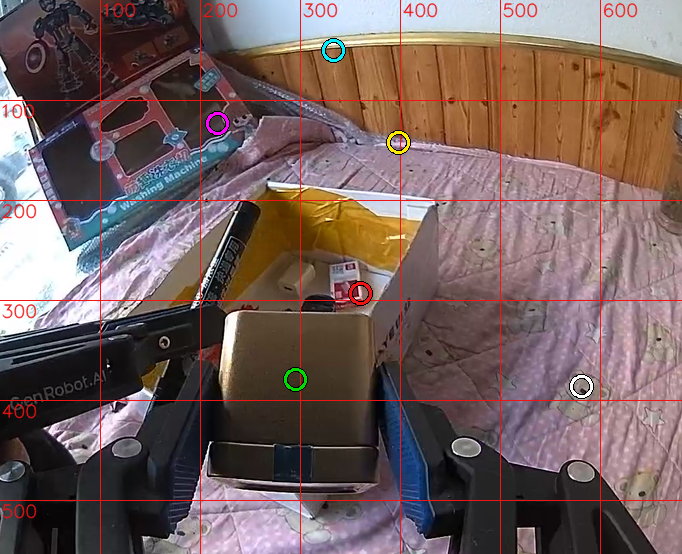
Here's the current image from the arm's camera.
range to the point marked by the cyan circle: 74.2cm
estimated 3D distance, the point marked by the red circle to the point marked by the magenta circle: 54.6cm
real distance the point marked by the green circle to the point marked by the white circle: 35.5cm
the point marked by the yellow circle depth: 80.0cm
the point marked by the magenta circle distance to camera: 78.9cm
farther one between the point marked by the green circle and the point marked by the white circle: The point marked by the white circle
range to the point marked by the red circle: 47.5cm
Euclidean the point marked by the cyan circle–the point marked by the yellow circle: 23.6cm
